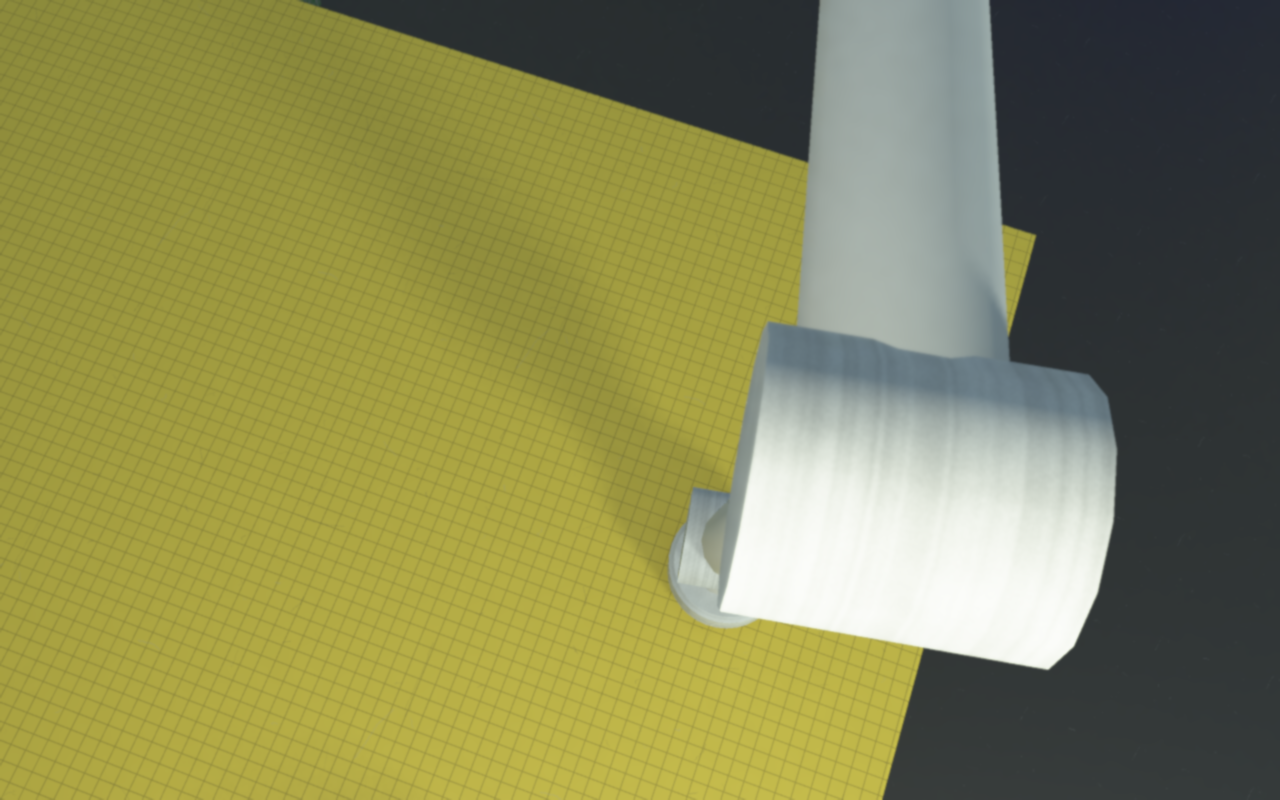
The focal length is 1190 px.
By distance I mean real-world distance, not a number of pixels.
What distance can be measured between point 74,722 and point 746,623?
20.28 inches

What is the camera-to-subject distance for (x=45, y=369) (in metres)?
0.99

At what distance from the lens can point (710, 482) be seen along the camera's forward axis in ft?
3.18

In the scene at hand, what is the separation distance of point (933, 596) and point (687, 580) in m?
0.58

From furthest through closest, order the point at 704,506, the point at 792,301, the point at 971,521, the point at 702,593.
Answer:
the point at 792,301, the point at 702,593, the point at 704,506, the point at 971,521

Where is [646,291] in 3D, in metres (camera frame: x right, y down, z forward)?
(0.006, -0.093, 1.022)

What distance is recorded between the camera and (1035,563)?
0.25 meters

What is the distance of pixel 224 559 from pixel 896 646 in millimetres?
533

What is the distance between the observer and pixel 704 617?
2.960 feet

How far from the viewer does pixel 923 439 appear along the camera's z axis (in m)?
0.25

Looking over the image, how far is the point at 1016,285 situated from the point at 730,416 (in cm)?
27.9

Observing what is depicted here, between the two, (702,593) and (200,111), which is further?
(200,111)

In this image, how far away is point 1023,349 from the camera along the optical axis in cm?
174.4

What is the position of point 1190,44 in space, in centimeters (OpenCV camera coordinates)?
(89.0, -57.5, 192.1)

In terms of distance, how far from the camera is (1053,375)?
27.1cm

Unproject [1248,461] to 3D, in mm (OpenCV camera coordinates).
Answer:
(867, 88, 1695)

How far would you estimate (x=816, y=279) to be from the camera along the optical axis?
30.3cm

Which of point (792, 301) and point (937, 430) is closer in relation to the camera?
point (937, 430)

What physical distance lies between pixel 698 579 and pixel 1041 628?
578 millimetres

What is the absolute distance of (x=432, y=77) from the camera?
1.09 metres

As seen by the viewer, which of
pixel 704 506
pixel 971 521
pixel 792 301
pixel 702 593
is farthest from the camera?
pixel 792 301

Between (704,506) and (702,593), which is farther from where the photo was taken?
(702,593)

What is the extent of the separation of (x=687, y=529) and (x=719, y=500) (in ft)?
0.11
